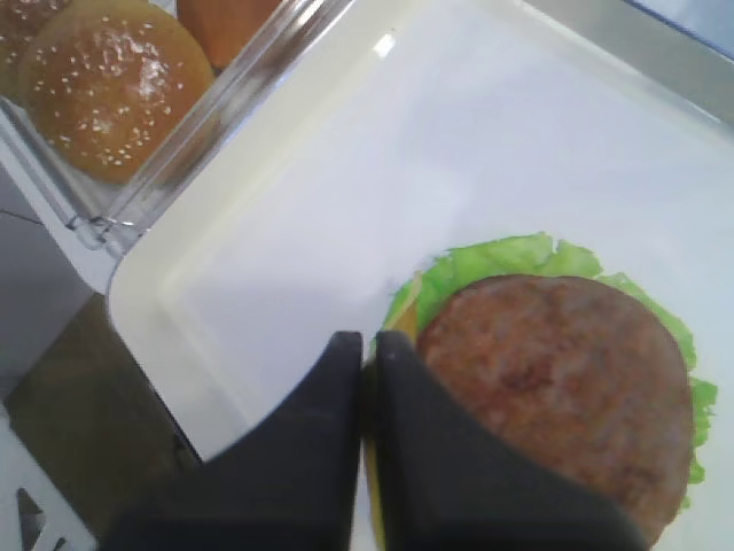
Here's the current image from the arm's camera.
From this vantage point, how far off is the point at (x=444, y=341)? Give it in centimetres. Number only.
19.3

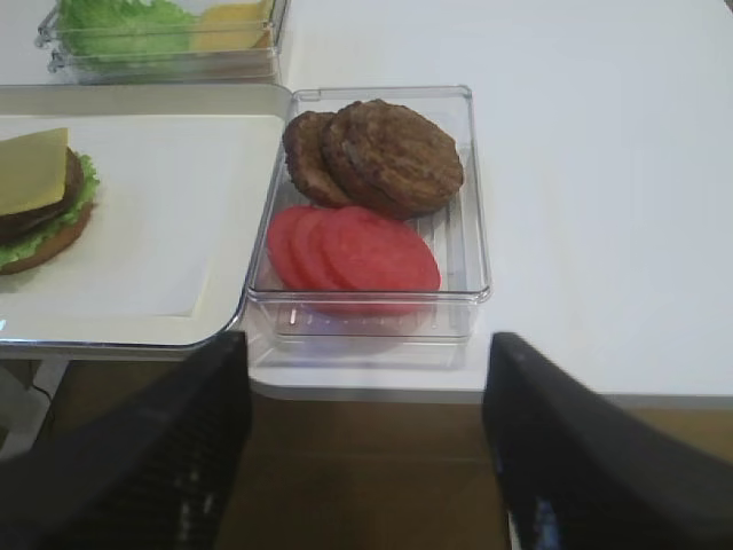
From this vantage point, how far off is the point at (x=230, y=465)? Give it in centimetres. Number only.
10.9

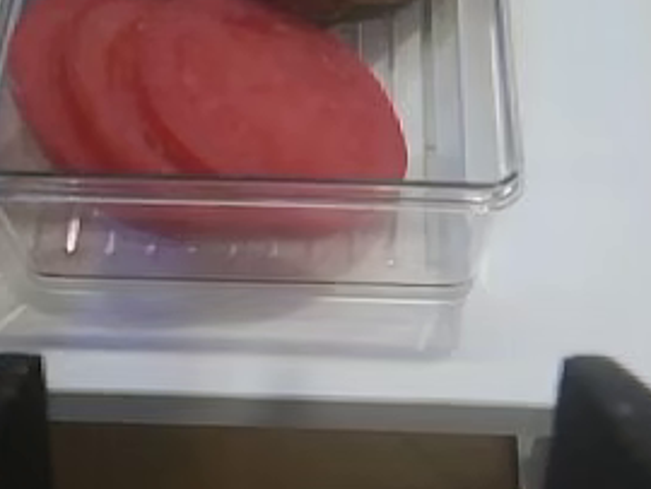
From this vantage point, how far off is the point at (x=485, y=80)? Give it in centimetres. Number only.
31.9

